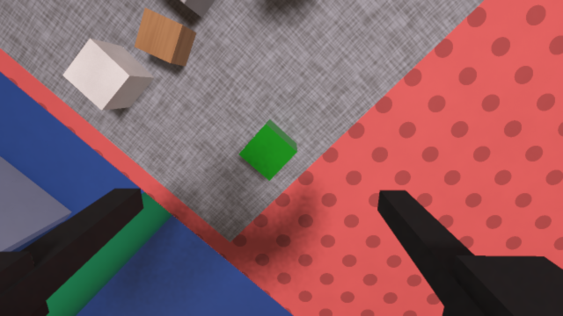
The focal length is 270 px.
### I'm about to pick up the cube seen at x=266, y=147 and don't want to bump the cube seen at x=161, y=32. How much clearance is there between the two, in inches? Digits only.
3.5

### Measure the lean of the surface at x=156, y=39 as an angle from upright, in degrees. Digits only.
90

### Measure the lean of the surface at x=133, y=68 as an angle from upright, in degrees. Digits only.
0

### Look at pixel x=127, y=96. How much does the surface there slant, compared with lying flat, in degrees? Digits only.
90

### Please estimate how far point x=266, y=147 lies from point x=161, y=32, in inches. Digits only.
4.8

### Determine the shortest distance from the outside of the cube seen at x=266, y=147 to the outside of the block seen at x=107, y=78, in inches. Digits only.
4.1

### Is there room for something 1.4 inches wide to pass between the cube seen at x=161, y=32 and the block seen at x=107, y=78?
No

